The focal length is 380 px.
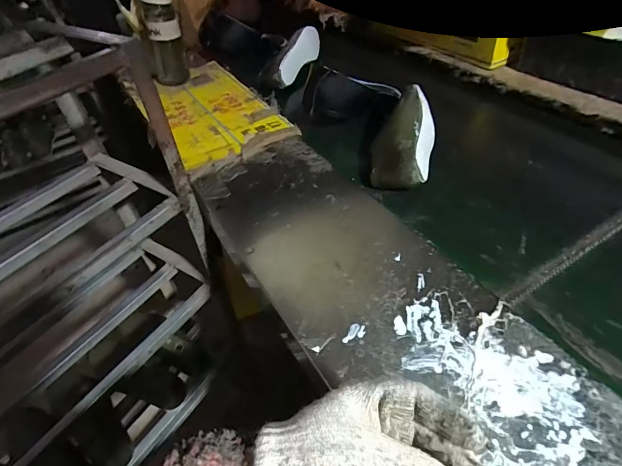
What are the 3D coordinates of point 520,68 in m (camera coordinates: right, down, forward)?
(0.455, -0.359, 0.828)

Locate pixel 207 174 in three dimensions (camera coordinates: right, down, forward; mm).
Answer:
(-171, -97, 629)

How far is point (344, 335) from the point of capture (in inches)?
16.12

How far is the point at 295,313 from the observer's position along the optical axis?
0.431 metres

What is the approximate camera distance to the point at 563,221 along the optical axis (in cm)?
53.7

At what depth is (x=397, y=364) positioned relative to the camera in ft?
1.257

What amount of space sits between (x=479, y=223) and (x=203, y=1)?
801mm

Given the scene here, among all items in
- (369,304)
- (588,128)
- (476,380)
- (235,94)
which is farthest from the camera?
(235,94)

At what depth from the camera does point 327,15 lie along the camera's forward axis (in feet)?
3.483

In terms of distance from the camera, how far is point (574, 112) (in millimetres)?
682

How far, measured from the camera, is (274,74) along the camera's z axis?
879mm

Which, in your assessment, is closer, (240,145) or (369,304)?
(369,304)

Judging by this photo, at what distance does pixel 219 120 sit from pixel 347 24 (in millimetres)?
577

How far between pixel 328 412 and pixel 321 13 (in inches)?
42.85

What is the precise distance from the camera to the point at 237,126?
0.741 m

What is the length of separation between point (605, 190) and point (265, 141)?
0.557m

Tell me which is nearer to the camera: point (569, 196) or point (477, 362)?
point (477, 362)

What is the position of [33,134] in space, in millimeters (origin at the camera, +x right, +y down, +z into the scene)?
(-1095, -390, 1502)

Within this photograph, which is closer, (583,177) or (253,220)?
(253,220)

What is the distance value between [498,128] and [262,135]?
50.5 centimetres

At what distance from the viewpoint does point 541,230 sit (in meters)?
0.529

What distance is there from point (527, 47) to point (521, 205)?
454mm

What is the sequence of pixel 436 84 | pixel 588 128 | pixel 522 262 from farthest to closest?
pixel 436 84 > pixel 588 128 > pixel 522 262
